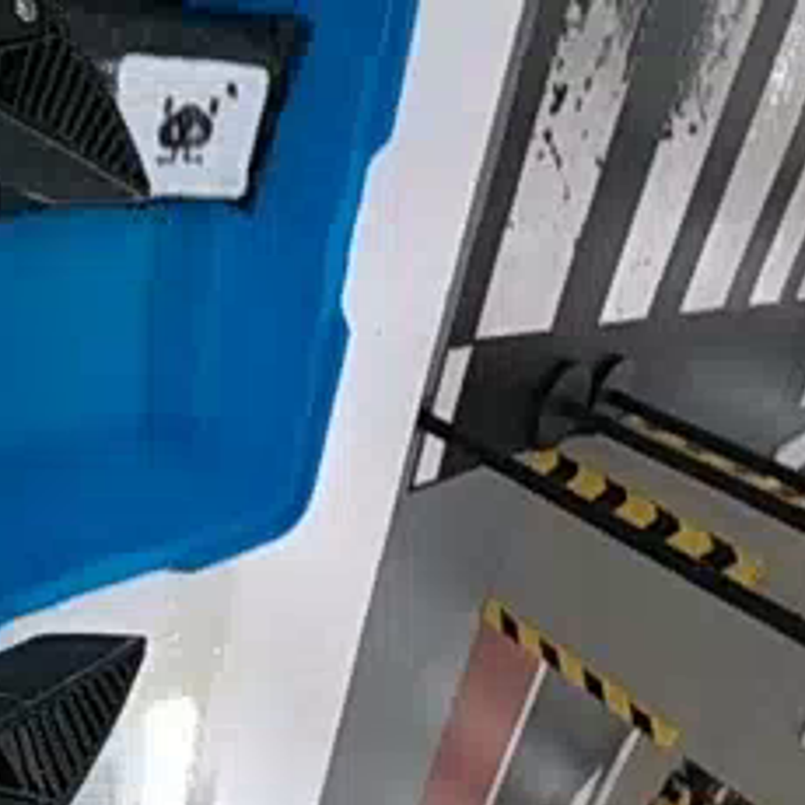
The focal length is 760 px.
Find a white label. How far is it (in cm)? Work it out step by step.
Location: (190, 99)
Edge pixels: (185, 193), (194, 61)
Size in pixels = √((194 - 185)² + (193 - 61)²) = 132 px
Real size ≈ 5.3 cm
Distance = focal length × real size / size in pixels = 760 × 5.3 / 132 = 30.5 cm
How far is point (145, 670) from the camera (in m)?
0.476
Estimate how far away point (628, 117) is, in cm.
215.8
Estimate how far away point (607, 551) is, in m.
2.538
